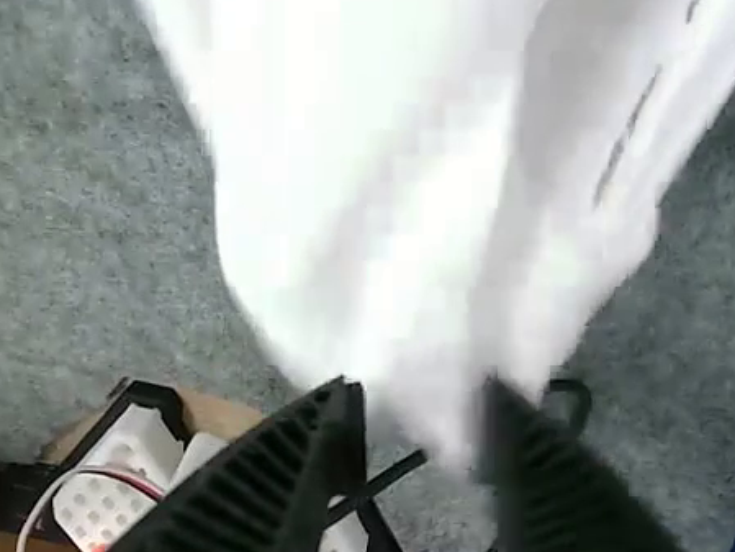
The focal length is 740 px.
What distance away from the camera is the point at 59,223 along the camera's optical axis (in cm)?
22.0

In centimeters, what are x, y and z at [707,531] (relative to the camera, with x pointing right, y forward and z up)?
(11.6, 24.5, -8.7)

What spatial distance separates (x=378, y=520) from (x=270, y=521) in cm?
17.1

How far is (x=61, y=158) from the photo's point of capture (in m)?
0.209

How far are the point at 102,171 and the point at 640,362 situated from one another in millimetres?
161

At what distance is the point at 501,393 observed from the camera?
0.129 m

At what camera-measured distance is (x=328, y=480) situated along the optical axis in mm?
115

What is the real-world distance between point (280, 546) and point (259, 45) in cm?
11.5

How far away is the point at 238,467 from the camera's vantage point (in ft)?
0.354

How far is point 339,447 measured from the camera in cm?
12.1

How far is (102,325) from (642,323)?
0.163m

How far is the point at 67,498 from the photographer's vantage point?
0.256 metres

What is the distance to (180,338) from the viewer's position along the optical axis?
234 millimetres

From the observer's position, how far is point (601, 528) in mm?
91

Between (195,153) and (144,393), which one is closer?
(195,153)

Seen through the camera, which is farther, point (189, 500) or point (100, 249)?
point (100, 249)

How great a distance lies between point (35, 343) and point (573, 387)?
17.1 cm

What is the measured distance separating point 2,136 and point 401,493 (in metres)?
0.163

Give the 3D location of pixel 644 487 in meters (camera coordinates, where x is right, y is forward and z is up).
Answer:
(0.091, 0.239, -0.070)

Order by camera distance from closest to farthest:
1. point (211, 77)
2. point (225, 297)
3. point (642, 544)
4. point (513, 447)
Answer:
1. point (642, 544)
2. point (513, 447)
3. point (211, 77)
4. point (225, 297)

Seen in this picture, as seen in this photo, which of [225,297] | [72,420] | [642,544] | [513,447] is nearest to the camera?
[642,544]

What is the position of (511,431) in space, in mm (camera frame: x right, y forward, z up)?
(23, 116, -25)

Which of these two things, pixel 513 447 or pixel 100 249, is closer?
pixel 513 447
